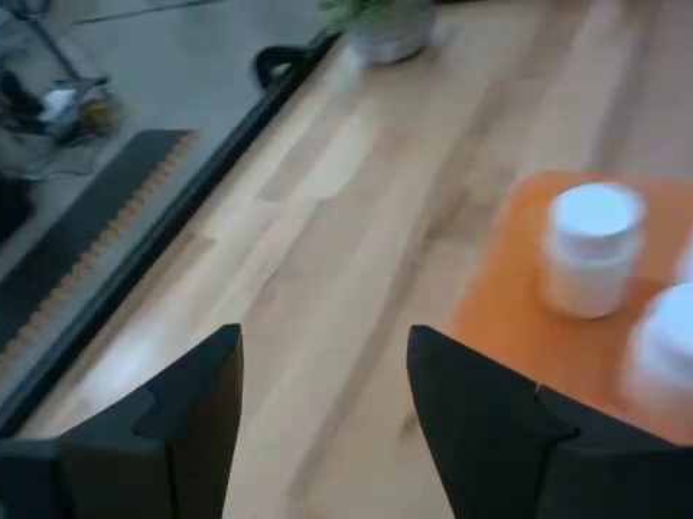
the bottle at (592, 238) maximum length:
79 millimetres
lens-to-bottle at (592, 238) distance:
239 millimetres
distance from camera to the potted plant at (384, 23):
494 millimetres
